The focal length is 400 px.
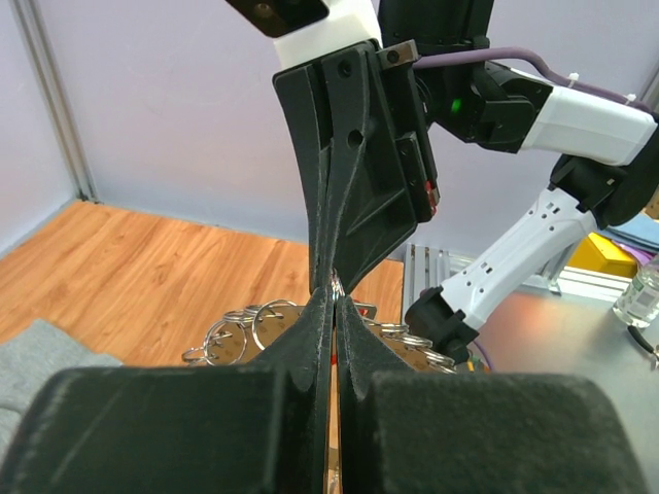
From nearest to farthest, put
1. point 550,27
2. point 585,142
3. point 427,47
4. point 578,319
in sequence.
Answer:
point 427,47 → point 585,142 → point 550,27 → point 578,319

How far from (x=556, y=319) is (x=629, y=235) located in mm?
609

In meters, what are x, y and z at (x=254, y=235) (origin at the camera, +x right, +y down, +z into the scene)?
(-0.166, -0.032, 0.827)

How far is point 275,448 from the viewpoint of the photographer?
0.113ft

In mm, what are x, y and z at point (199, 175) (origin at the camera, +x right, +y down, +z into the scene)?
(-285, -157, 836)

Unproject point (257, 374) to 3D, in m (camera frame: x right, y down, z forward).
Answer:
(-0.007, 0.011, 0.035)

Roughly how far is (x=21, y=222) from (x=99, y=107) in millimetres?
267

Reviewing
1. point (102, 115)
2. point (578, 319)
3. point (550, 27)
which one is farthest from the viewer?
point (102, 115)

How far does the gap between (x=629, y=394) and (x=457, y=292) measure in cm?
36.7

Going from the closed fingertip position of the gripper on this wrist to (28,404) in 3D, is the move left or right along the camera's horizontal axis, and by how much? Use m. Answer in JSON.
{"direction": "left", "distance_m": 0.373}

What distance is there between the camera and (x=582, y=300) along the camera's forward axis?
0.785 m

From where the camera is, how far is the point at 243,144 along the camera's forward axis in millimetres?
778

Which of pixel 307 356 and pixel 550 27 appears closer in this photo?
pixel 307 356

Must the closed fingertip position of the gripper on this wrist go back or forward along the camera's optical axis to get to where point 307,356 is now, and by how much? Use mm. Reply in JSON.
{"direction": "back", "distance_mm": 64}

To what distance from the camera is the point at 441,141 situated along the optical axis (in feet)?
2.345

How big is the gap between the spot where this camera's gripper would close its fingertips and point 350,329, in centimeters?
4.7

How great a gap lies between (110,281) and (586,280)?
921 mm

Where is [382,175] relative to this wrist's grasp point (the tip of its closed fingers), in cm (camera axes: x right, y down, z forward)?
(2.5, -5.8, 6.1)

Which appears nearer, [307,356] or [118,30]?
[307,356]

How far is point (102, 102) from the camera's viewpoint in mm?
770

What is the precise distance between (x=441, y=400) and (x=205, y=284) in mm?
717

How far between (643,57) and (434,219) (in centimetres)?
40.9

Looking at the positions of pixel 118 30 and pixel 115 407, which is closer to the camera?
pixel 115 407

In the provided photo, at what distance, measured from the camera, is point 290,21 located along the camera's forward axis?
0.650 feet

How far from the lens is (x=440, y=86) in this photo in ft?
0.923

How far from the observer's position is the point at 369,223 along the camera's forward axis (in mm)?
209

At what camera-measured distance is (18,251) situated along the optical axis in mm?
718
